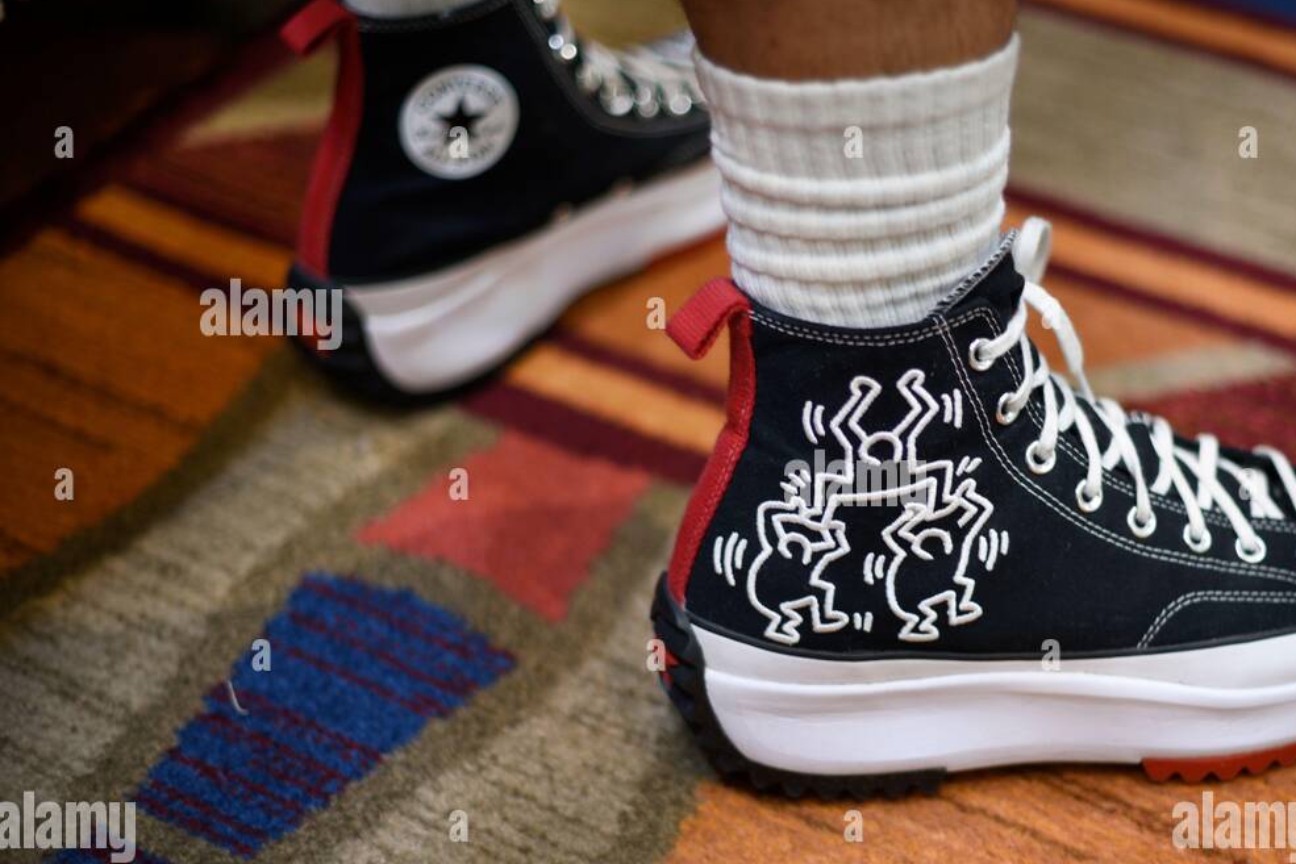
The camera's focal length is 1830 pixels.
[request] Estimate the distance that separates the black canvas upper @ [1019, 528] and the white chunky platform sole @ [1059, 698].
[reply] approx. 3.1in
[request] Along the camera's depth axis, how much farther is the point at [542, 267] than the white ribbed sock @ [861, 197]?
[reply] approx. 13.0in
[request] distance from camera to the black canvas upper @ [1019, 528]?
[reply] approx. 27.2in
